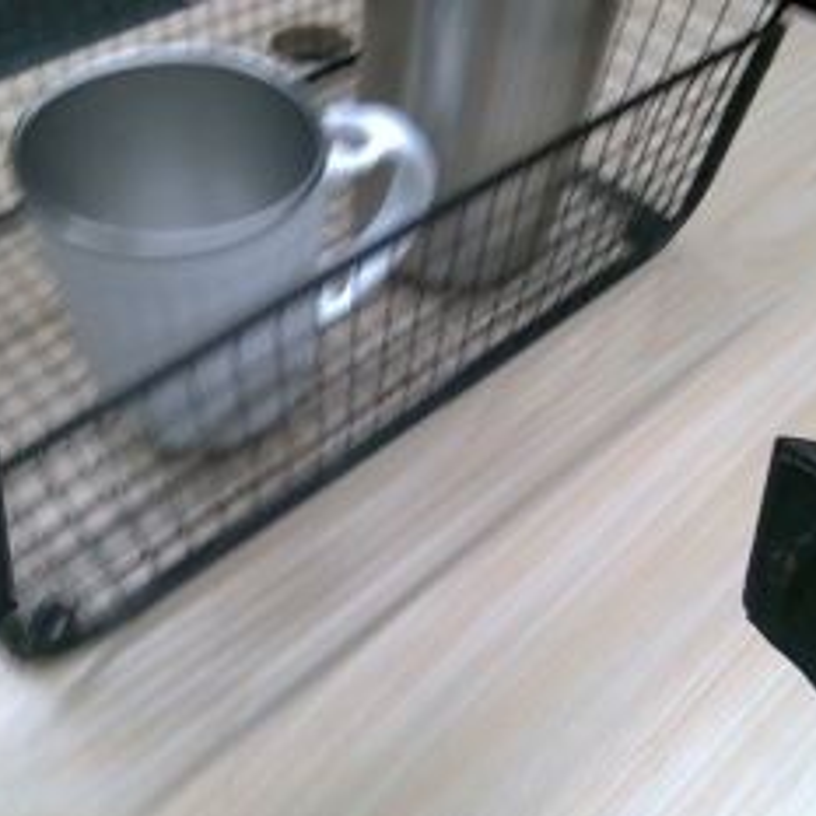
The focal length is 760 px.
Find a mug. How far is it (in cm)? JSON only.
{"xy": [176, 152], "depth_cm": 25.1}
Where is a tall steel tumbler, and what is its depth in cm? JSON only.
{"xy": [485, 64], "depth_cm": 23.9}
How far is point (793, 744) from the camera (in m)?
0.22
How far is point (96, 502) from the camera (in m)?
0.27
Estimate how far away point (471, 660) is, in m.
0.23
